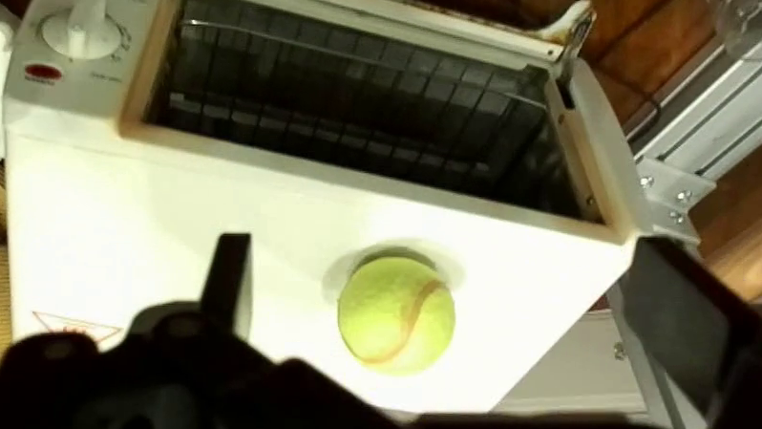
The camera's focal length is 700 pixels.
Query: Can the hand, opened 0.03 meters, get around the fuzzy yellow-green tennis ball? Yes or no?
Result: no
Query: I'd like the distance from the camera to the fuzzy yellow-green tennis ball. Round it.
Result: ~0.36 meters
